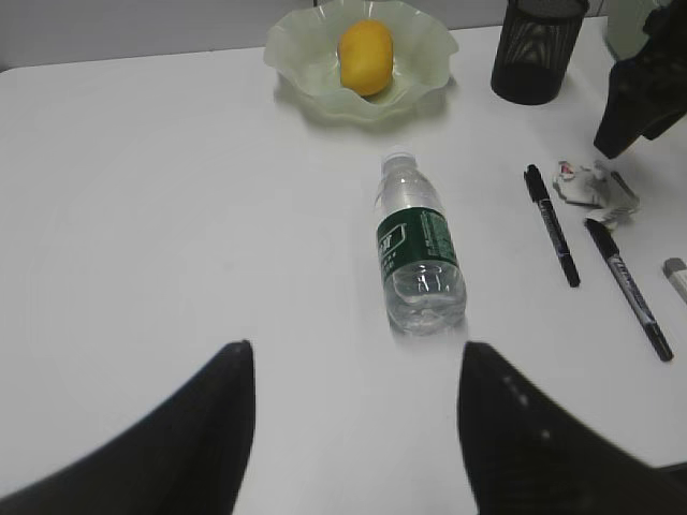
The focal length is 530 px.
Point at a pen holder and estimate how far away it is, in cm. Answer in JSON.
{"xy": [540, 31], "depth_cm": 54.5}
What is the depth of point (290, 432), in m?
0.36
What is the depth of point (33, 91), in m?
0.62
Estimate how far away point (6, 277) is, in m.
0.44
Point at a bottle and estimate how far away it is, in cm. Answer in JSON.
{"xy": [423, 281], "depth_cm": 37.6}
